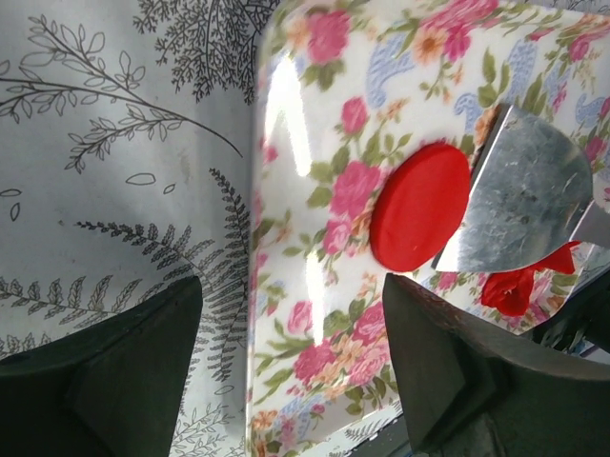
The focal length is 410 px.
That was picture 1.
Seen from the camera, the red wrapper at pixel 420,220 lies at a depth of 20 centimetres.
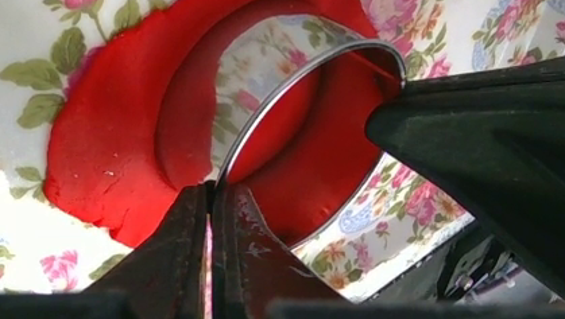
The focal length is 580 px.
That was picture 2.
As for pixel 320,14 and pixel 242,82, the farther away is pixel 320,14.
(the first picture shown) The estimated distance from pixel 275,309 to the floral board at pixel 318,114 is 8 centimetres.
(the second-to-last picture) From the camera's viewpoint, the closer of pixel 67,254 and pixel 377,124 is pixel 67,254.
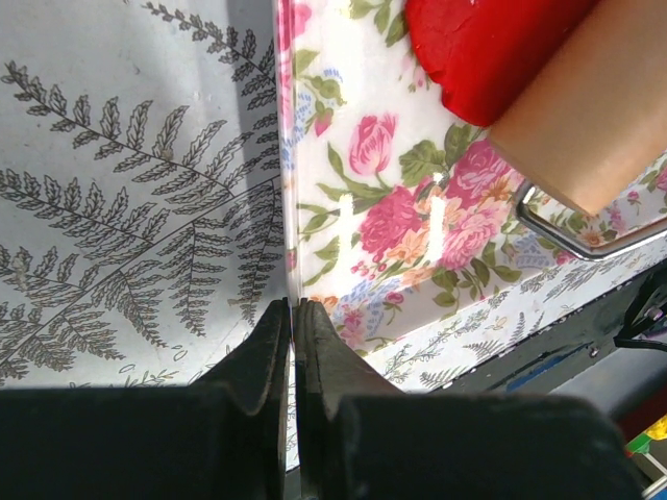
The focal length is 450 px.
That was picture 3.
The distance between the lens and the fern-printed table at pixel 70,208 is 10 centimetres.
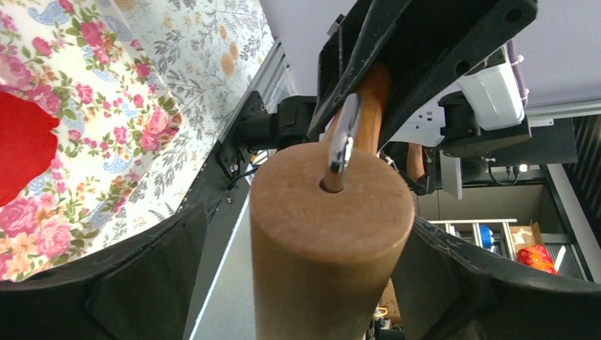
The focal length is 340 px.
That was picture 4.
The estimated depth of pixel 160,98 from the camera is 42 centimetres.
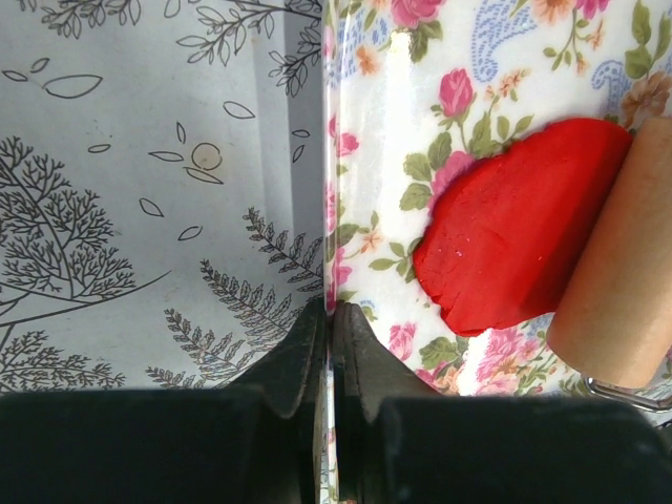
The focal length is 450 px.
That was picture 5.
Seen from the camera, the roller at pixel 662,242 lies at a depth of 15 centimetres.
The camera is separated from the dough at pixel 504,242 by 17 centimetres.
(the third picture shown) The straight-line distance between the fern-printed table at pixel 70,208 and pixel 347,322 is 11 centimetres.
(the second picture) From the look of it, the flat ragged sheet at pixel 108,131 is 15 centimetres from the camera.
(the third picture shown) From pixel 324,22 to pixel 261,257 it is 7 centimetres.
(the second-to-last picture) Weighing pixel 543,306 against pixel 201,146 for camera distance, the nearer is pixel 543,306.
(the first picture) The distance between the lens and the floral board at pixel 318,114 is 15 centimetres.
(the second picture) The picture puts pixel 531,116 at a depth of 15 centimetres.
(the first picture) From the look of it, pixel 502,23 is 17 centimetres from the camera.
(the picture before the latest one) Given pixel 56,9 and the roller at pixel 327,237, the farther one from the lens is pixel 56,9.
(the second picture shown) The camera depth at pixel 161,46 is 14 centimetres.
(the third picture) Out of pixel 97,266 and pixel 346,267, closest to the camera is pixel 97,266.
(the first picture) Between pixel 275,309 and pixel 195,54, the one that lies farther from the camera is pixel 275,309.
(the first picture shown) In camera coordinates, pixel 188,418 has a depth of 18 centimetres.
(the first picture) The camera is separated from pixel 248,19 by 12 centimetres.
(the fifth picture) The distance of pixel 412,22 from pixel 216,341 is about 11 centimetres.
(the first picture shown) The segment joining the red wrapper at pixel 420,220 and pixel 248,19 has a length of 12 centimetres.
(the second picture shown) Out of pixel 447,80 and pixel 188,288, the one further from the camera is pixel 447,80.
